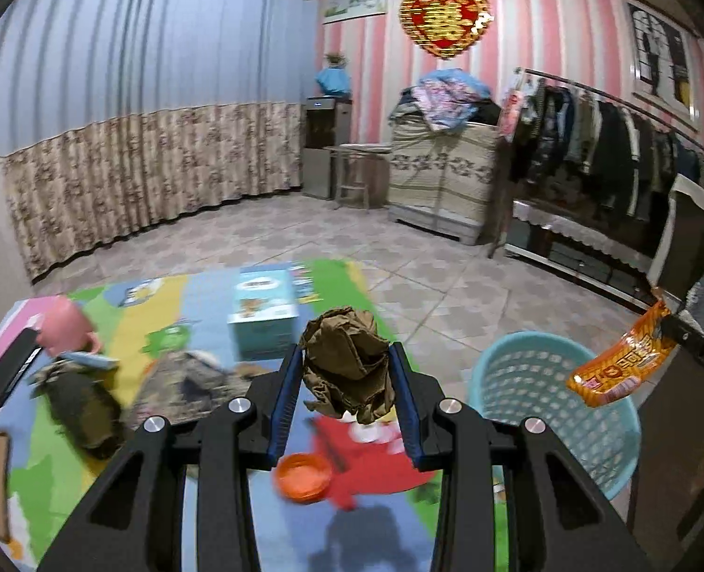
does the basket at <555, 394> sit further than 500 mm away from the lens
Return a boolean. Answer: false
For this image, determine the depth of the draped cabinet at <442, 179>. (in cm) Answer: I'd say 184.9 cm.
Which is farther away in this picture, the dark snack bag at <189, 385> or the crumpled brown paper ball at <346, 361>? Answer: I think the dark snack bag.
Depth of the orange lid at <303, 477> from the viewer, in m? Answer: The depth is 0.190 m.
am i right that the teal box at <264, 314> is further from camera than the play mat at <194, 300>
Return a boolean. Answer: false
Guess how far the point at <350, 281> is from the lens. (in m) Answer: The depth is 0.472 m.
